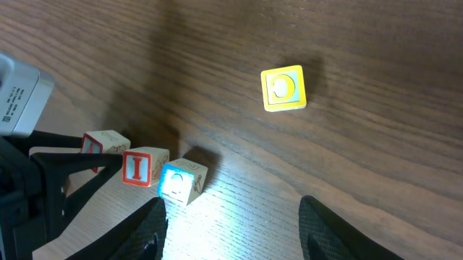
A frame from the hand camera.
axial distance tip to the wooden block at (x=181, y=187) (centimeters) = 8.4
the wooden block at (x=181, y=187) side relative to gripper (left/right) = left
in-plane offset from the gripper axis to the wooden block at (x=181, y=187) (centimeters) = left 4.0, then down 5.3
